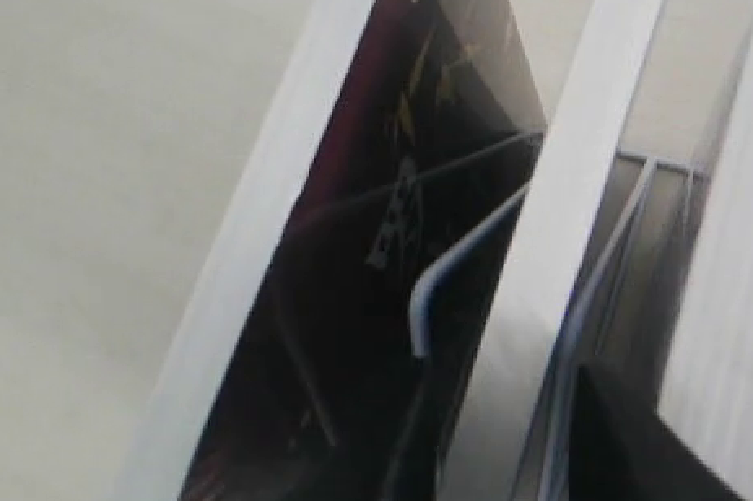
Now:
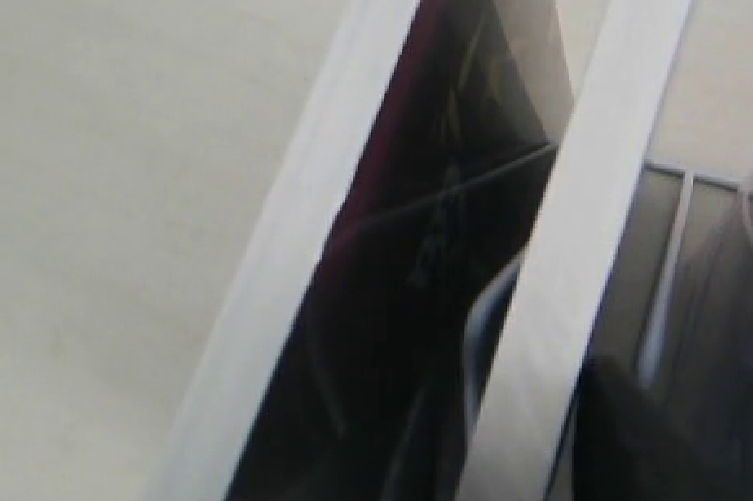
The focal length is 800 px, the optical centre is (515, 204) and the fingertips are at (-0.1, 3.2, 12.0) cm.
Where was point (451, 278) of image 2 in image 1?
[408, 259]
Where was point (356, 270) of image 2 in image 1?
[316, 253]
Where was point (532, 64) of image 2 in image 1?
[488, 64]
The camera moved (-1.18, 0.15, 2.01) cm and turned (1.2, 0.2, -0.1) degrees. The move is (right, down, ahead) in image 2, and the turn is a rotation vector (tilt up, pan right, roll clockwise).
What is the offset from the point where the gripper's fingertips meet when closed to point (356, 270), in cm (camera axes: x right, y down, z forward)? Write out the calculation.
In image 1: (316, 253)
Lens distortion: small
With the camera's turn undone = (316, 253) rotated by (-1.2, -0.2, 0.1) degrees = (313, 270)
Disparity in x = 313 − 356 = -43 px
Pixels from centre = 313 − 515 = -202 px
Depth = (focal length × move right − pixels from centre × move ahead) ÷ disparity = (800 × (-1.18) − (-202) × 2.01) ÷ (-43) = (-944 − (-406.02)) ÷ (-43) = -537.98 ÷ (-43) = 12.5 cm
Right of the camera = (x − centre x) × depth ÷ focal length = (356 − 515) × 12.5 ÷ 800 = -2.5 cm
Down from the camera = (y − centre y) × depth ÷ focal length = (270 − 204) × 12.5 ÷ 800 = 1.0 cm
From the fingertips = (right, down, depth) − fingertips = (-2.5, 1.0, 12.5) − (-0.1, 3.2, 12.0) = (-2.4, -2.2, 0.5) cm
Between the fingers? maybe
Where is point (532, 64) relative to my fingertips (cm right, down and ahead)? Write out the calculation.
In image 1: (488, 64)
Lens distortion: small
With the camera's turn undone = (488, 64) rotated by (-1.2, -0.2, 0.1) degrees = (486, 81)
Disparity in x = 486 − 532 = -46 px
Pixels from centre = 486 − 515 = -29 px
Depth = (focal length × move right − pixels from centre × move ahead) ÷ disparity = (800 × (-1.18) − (-29) × 2.01) ÷ (-46) = (-944 − (-58.29)) ÷ (-46) = -885.71 ÷ (-46) = 19.3 cm
Right of the camera = (x − centre x) × depth ÷ focal length = (532 − 515) × 19.3 ÷ 800 = 0.4 cm
Down from the camera = (y − centre y) × depth ÷ focal length = (64 − 204) × 19.3 ÷ 800 = -3.4 cm
From the fingertips = (right, down, depth) − fingertips = (0.4, -3.4, 19.3) − (-0.1, 3.2, 12.0) = (0.5, -6.6, 7.3) cm
Between the fingers? no
